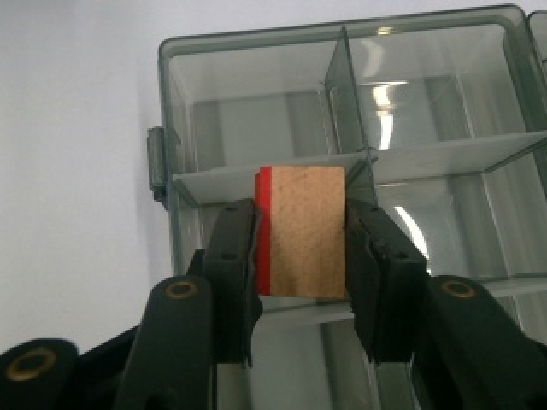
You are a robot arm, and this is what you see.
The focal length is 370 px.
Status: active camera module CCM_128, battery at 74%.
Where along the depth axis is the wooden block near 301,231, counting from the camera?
3.4 inches
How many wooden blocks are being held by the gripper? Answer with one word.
One
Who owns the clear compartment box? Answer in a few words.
Can't tell from the photo
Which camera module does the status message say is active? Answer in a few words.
CCM_128
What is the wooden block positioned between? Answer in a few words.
The two black gripper fingers
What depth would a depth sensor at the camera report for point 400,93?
6.6 inches
